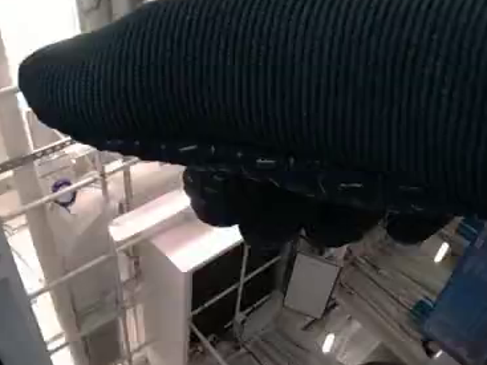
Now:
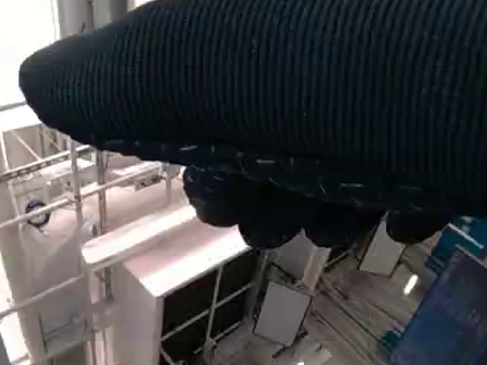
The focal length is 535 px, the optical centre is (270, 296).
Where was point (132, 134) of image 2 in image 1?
on the gripper
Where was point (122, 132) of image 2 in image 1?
on the gripper
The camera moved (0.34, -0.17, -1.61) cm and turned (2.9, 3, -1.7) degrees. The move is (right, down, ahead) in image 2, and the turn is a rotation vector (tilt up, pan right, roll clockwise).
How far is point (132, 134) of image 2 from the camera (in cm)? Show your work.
Match in image 1: it moves with the camera, so can't triangulate
Depth ≈ 8.3 cm
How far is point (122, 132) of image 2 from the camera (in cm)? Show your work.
Match in image 1: it moves with the camera, so can't triangulate
Depth ≈ 8.4 cm
